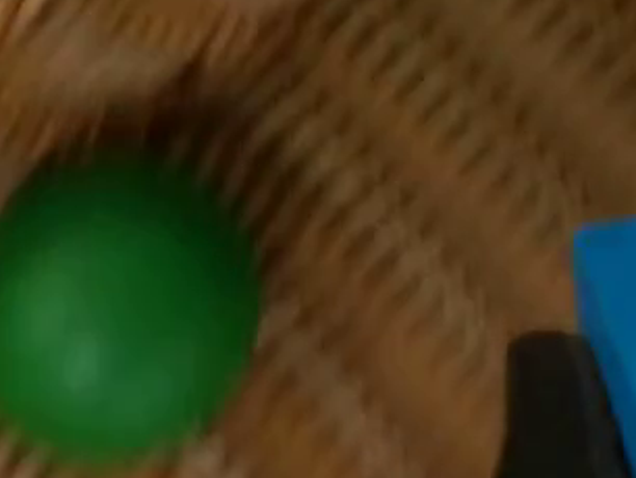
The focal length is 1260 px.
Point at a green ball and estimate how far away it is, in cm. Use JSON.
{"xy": [111, 306], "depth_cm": 16.9}
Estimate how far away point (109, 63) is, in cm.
17.6
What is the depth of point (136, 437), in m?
0.17
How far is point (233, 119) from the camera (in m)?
0.20
